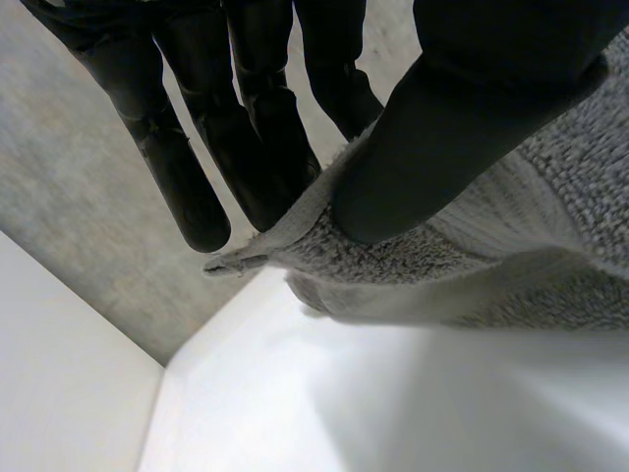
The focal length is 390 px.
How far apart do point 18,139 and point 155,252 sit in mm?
263

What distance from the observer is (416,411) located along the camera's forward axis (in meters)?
0.216

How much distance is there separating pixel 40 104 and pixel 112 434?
0.492 m

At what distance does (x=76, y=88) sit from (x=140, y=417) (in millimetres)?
500

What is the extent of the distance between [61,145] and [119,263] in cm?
20.5

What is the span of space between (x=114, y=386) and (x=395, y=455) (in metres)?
0.448

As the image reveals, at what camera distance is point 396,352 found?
0.265m

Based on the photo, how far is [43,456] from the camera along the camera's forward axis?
1.153 feet

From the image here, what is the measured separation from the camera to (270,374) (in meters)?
0.369

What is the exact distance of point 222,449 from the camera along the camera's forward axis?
0.328 meters

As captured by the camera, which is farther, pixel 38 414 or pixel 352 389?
pixel 38 414

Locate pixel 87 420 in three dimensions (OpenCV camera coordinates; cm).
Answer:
(-25.4, 20.3, 42.7)

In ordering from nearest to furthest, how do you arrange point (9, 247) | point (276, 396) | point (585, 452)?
point (585, 452) → point (276, 396) → point (9, 247)

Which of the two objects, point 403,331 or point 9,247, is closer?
point 403,331

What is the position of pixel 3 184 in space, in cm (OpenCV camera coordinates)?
(-48.0, -8.5, 58.8)

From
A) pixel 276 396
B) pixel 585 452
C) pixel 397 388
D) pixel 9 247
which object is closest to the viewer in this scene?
pixel 585 452

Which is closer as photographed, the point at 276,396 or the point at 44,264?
the point at 276,396

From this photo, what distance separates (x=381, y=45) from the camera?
70.4cm

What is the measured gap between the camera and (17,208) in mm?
597

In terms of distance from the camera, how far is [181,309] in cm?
68.1

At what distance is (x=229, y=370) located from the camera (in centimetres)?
45.0

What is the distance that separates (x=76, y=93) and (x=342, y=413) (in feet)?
2.039

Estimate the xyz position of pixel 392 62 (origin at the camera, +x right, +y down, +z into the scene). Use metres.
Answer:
(0.143, -0.329, 0.713)
